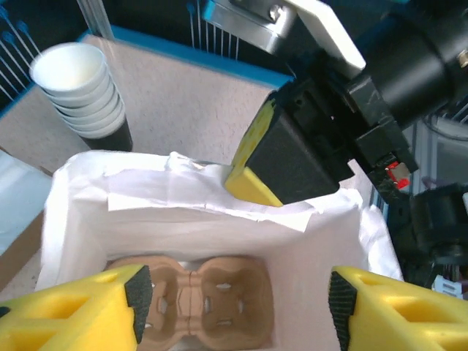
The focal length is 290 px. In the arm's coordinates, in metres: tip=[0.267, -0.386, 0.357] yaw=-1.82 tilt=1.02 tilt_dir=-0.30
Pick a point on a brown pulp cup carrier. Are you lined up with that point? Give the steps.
Brown pulp cup carrier: pixel (220, 303)
Where the gripper would land if it went straight down: (221, 330)
Gap right in the image ~ -0.003 m
Gap up in the image ~ 0.027 m
Image right, in the arm's axes = (cos(yaw), sin(yaw)) = (cos(-1.82), sin(-1.82)) = (-0.247, -0.969)
Image up, in the arm's axes = (-sin(yaw), cos(yaw)) = (0.969, -0.247)
Move = gap right * image right + gap up * image up = -0.003 * (-0.247, -0.969) + 0.027 * (0.969, -0.247) = (0.027, -0.004) m
Goal = tip + move = (0.267, -0.386) + (0.027, -0.004) = (0.294, -0.390) m
Distance to move = sqrt(0.027**2 + (-0.004)**2) = 0.027 m
Lined up (within 0.02 m)? 0.027 >= 0.02, so no
